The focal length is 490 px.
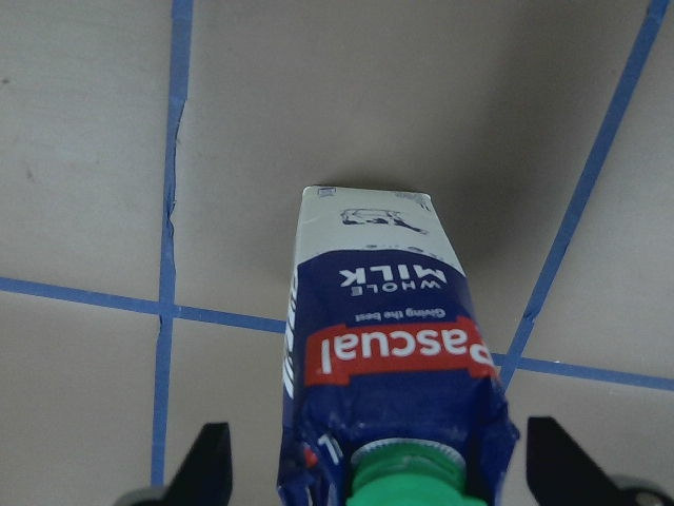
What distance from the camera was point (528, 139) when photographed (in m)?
0.28

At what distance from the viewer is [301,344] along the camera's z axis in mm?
147

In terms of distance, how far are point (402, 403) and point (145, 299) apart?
0.24 m

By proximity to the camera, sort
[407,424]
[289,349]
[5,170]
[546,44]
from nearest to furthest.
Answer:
[407,424]
[289,349]
[546,44]
[5,170]

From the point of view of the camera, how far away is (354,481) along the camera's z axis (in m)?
0.13

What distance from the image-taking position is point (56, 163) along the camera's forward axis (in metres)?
0.28

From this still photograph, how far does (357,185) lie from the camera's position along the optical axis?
286 mm

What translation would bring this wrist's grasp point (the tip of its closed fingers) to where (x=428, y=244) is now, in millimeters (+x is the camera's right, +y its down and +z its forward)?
(23, -62, 36)

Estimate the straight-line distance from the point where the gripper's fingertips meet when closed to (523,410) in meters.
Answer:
0.24

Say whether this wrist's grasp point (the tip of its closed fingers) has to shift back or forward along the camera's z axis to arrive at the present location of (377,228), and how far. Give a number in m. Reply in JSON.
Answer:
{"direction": "forward", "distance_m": 0.047}

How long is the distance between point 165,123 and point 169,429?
229 mm

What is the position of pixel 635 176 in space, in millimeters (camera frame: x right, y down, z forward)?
(171, -43, 284)

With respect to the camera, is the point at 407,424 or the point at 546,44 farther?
the point at 546,44

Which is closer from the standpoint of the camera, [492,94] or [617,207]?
[492,94]

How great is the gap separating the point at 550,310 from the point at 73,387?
1.108 feet

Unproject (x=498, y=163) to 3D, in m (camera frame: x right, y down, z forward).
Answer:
(0.090, -0.049, 0.281)

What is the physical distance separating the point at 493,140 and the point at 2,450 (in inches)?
16.68

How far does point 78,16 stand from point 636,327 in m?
0.38

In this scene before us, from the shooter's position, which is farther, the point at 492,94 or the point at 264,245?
the point at 264,245

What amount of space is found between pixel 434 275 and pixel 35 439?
0.36m

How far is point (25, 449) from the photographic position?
37.5cm

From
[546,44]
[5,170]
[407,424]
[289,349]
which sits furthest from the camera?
[5,170]

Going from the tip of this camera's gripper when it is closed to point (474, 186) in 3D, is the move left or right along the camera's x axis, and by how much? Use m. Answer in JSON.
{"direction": "right", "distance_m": 0.066}

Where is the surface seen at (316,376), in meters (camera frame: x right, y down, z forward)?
(-0.007, 0.035, 0.133)

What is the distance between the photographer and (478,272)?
1.018ft

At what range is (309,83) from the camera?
262mm

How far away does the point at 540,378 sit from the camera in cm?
34.7
